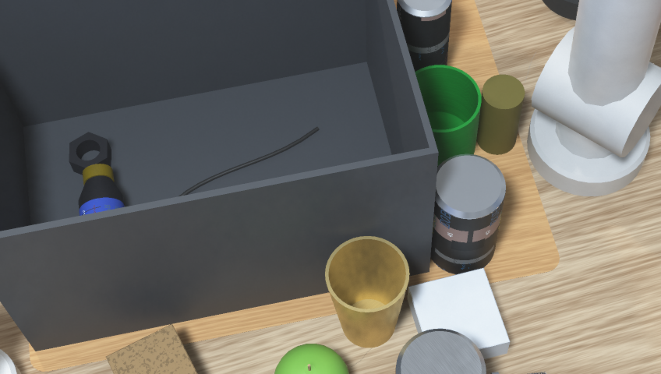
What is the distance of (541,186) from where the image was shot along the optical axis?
1150 mm

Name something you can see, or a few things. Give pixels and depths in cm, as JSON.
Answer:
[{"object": "nut", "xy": [86, 146], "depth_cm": 118.0}, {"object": "box", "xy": [461, 310], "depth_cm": 105.4}]

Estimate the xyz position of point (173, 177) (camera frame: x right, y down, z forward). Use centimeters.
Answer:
(-15.9, -1.0, 116.9)

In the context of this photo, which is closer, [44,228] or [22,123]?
[44,228]

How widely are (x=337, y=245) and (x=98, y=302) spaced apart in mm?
218

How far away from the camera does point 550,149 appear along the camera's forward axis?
1130 millimetres

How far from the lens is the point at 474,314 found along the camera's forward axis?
1.052 metres

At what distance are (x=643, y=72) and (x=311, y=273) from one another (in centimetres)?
34.7

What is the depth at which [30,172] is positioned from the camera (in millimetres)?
1179

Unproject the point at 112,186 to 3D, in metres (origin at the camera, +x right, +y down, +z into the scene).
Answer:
(-0.213, 0.000, 1.125)

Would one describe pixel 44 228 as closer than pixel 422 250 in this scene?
Yes

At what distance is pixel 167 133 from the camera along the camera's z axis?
47.07 inches

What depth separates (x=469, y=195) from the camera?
1.008 meters

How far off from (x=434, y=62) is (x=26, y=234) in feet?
1.520

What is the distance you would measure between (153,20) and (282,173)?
0.199m

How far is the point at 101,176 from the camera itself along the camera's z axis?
1132mm

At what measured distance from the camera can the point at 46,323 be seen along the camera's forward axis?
103.8 centimetres

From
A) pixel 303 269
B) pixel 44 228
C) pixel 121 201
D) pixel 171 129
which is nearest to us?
pixel 44 228
